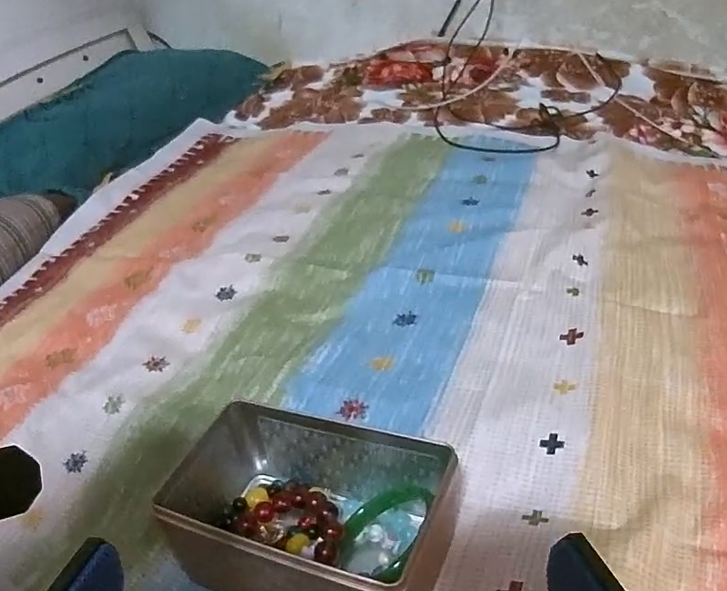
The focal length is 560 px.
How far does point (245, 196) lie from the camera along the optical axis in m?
0.759

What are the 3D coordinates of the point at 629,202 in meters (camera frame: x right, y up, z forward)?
(0.316, 0.123, 0.617)

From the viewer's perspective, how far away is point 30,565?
0.971 feet

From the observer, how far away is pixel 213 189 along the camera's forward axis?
80.3cm

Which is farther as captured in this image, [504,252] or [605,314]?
[504,252]

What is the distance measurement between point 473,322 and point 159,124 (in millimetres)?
774

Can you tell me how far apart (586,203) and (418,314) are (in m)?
0.281

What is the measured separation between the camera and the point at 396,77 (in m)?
1.072

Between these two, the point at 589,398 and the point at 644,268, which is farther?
the point at 644,268

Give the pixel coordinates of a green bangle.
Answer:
(392,513)

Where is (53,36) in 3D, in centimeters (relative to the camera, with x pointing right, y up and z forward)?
(-70.6, 64.5, 107.8)

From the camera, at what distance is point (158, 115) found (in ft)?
3.197

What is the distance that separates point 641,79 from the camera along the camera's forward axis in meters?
0.870

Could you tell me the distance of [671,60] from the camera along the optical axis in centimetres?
90.0

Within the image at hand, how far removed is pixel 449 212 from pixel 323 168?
0.239m

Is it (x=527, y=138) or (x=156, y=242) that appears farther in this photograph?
(x=527, y=138)

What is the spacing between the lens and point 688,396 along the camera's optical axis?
0.363 m

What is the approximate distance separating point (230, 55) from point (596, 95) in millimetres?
753
